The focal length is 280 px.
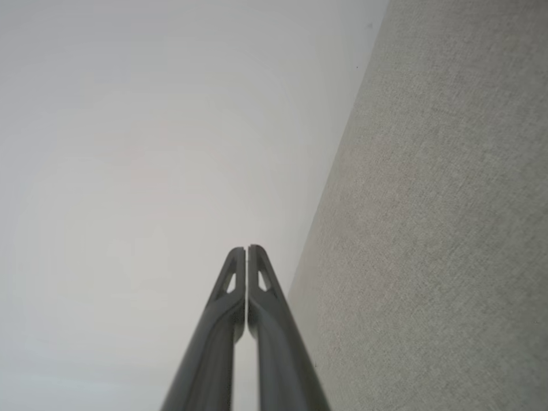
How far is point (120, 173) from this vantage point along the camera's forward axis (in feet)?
1.650

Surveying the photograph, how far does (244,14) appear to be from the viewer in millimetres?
449

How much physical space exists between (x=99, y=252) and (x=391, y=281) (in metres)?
0.552

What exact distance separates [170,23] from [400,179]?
1.362ft

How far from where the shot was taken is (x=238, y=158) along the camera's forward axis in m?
0.533

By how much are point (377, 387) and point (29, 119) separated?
0.612 m

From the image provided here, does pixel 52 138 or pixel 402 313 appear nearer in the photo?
pixel 402 313

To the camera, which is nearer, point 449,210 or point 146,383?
point 449,210

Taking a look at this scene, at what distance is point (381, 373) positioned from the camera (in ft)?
0.793

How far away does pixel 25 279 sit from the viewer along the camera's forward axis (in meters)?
0.541

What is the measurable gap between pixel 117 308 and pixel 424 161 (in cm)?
66.5

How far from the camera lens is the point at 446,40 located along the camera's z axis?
224 millimetres

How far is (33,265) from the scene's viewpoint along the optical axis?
533 millimetres

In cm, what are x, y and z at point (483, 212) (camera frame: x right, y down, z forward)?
(11.9, 0.4, 17.5)

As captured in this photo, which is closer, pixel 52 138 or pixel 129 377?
pixel 52 138

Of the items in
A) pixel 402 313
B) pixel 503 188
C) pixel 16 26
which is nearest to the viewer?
pixel 503 188

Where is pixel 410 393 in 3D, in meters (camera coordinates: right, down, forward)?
(0.096, 0.133, 0.211)

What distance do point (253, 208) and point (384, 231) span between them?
0.348m

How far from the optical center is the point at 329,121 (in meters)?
0.541

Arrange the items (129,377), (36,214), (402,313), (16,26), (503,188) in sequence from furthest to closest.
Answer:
(129,377), (36,214), (16,26), (402,313), (503,188)

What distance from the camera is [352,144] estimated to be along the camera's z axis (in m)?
0.360

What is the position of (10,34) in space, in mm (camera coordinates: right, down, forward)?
(-405, -266, 382)

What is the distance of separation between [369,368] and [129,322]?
58.1 cm
